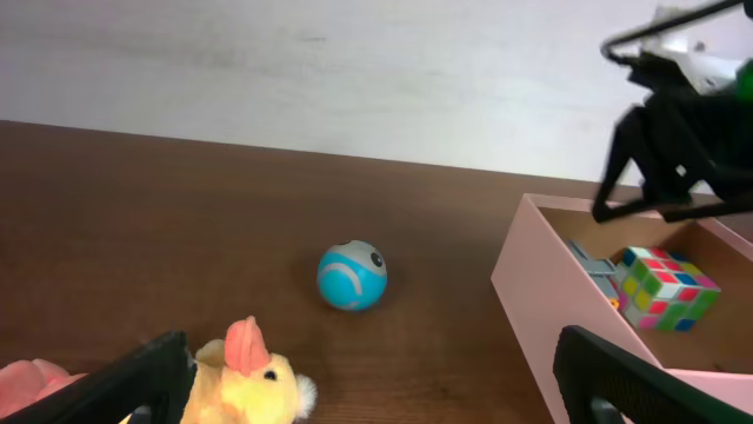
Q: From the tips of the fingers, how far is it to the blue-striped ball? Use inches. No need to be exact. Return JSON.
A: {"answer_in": 8}
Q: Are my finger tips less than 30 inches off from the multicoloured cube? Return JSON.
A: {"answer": true}
